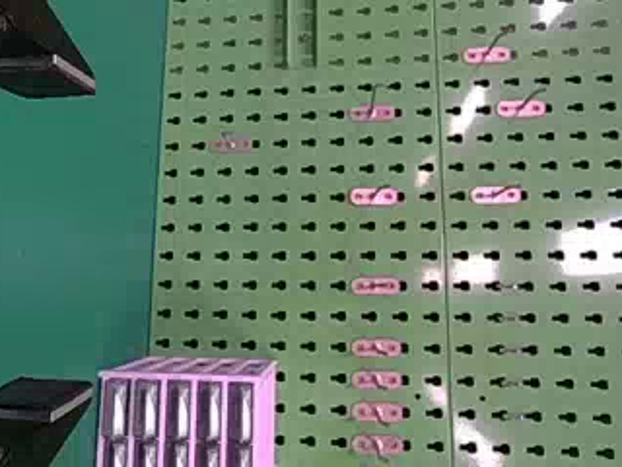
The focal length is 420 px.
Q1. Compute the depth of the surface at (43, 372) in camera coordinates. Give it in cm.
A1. approximately 44.8cm

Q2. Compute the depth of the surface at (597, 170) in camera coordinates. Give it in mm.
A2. approximately 709mm

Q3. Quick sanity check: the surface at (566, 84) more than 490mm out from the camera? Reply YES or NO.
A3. YES

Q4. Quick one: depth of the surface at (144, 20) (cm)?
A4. approximately 69.8cm

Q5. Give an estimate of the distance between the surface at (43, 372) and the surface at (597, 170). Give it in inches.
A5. approximately 33.5in

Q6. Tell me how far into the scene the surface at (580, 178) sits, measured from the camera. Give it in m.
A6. approximately 0.709m

